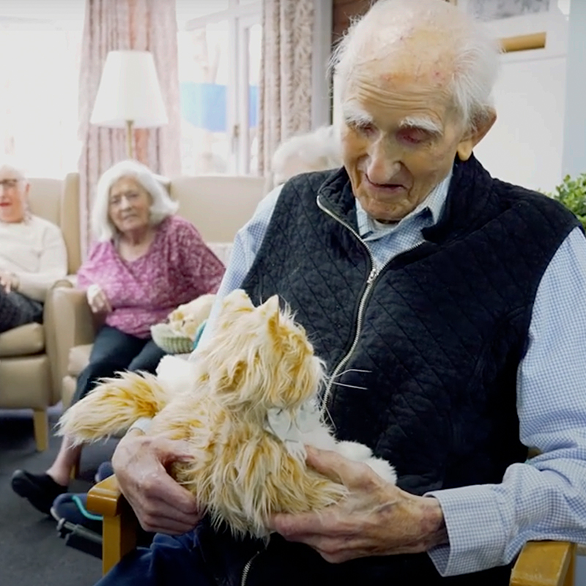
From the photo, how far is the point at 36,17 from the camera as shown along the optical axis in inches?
193

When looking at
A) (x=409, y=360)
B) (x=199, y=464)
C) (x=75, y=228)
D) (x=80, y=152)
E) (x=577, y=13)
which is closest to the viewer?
(x=199, y=464)

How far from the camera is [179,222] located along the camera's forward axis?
2.97 m

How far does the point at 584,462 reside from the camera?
95 cm

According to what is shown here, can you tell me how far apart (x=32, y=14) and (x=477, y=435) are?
15.8ft

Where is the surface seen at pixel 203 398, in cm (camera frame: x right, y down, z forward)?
(-11, 13, 88)

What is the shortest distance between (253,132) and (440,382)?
393 cm

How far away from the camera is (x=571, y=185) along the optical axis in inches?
62.7

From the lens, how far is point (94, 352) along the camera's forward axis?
2.69 m

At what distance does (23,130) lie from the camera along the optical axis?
16.7ft

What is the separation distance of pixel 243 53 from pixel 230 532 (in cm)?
424

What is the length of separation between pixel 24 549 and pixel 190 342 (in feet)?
2.74

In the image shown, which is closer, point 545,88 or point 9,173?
point 545,88

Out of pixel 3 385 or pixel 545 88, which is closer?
pixel 545 88

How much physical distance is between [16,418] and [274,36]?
98.7 inches

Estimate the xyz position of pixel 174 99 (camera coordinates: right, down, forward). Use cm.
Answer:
(-78, -128, 479)

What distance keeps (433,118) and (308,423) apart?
0.46m

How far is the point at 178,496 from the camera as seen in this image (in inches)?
35.1

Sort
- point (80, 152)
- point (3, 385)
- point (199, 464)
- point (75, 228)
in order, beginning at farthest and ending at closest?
point (80, 152), point (75, 228), point (3, 385), point (199, 464)

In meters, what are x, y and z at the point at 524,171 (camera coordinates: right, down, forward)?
(0.77, -0.40, 2.40)

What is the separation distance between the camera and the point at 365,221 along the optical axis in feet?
3.86

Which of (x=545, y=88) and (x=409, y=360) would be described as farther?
(x=545, y=88)

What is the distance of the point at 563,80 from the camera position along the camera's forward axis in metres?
2.25
